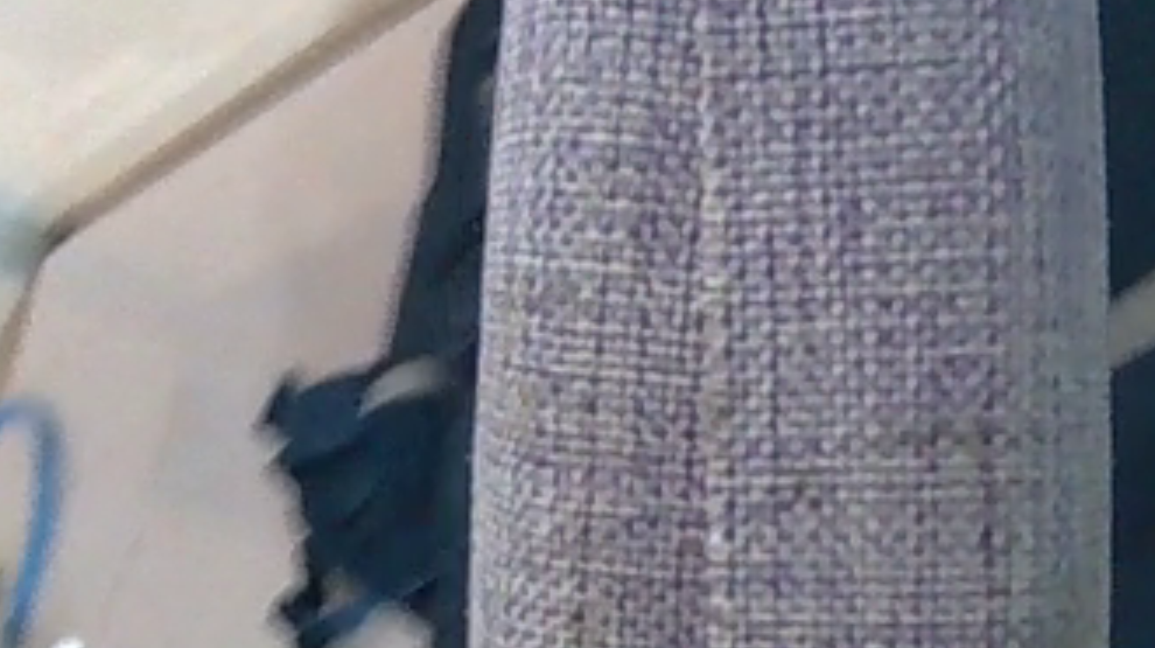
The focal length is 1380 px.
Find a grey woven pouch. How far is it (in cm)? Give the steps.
Position in the image: (775, 359)
Edge pixels: (474, 497), (1107, 497)
Apparent size = 1107 - 474 = 633 px
True size ≈ 3.0 cm
Distance from the camera = focal length * true size / apparent size = 1380 * 3.0 / 633 = 6.5 cm
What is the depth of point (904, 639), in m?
0.060
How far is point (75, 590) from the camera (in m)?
0.646
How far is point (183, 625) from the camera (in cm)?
56.9
